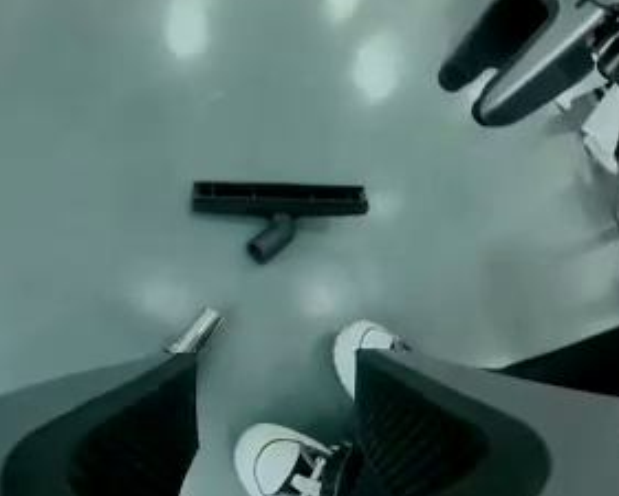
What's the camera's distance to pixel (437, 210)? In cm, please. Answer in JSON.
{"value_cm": 70.0}

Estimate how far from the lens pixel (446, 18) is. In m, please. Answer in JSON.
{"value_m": 1.219}

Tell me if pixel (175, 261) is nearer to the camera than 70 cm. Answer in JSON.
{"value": true}

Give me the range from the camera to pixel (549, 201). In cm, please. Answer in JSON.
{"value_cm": 97.8}

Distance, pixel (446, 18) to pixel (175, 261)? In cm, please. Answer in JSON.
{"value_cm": 150.9}

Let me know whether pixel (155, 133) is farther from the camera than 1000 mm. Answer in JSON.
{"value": false}

